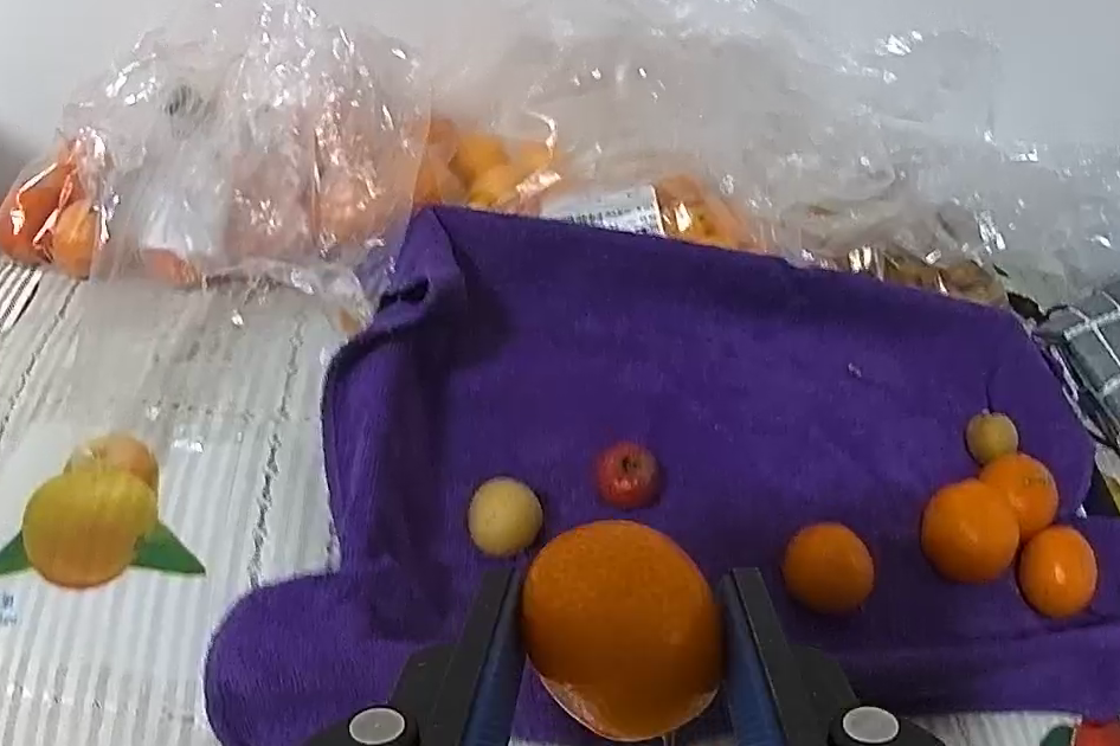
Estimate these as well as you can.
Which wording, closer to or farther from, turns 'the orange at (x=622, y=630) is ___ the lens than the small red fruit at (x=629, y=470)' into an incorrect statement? farther from
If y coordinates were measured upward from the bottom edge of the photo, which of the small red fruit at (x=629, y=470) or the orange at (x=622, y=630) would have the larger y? the small red fruit
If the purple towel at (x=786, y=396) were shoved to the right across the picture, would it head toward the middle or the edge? the edge
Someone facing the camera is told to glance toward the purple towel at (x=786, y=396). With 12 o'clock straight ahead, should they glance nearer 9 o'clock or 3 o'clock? 9 o'clock
